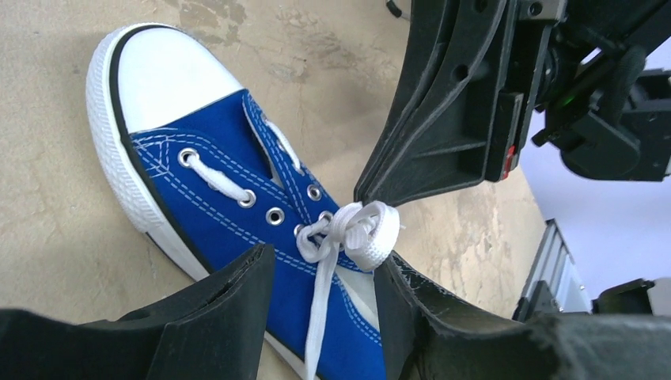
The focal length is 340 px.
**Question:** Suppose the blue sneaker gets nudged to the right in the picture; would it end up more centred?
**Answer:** yes

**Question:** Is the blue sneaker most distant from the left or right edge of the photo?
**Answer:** right

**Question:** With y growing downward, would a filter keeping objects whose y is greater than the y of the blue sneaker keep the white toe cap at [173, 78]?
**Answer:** no

